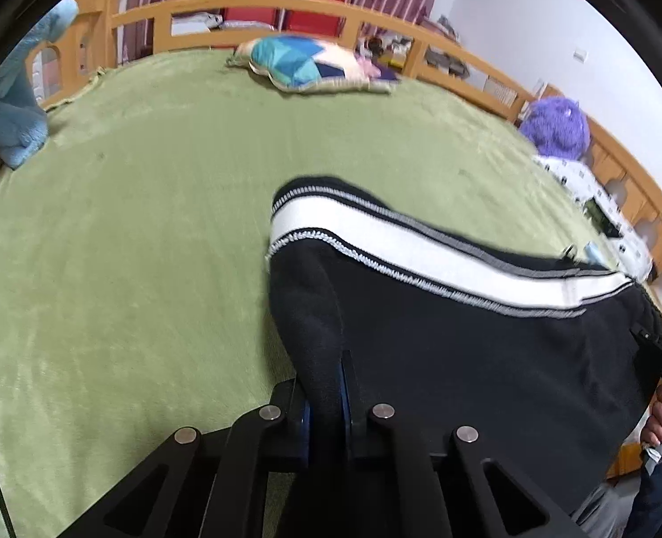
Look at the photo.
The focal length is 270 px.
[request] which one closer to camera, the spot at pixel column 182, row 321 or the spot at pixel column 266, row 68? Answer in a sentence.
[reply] Pretty sure it's the spot at pixel column 182, row 321.
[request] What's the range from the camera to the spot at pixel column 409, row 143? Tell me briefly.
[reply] 408 millimeters, roughly.
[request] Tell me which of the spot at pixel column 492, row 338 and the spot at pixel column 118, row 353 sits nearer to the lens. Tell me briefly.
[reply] Looks like the spot at pixel column 118, row 353.
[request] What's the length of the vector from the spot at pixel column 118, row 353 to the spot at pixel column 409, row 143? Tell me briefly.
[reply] Approximately 464 millimeters.
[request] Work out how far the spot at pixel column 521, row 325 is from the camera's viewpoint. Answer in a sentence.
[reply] That's 175 millimeters.
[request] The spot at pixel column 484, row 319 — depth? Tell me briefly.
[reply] Approximately 168 millimeters.
